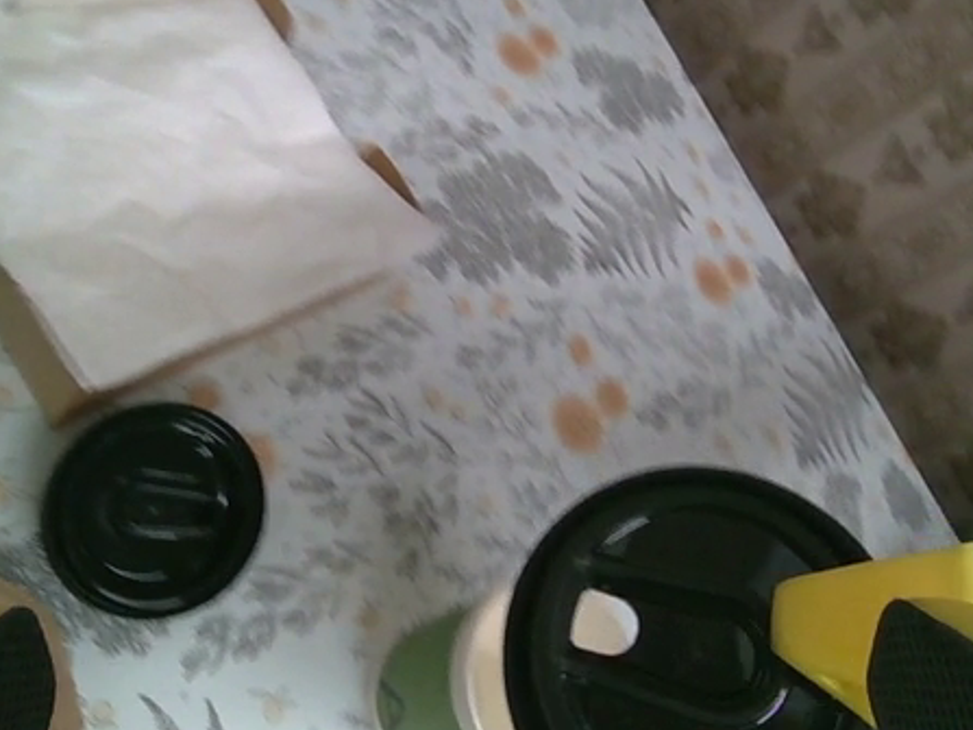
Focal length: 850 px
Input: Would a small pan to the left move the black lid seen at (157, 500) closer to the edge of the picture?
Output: no
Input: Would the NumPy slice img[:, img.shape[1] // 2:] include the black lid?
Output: no
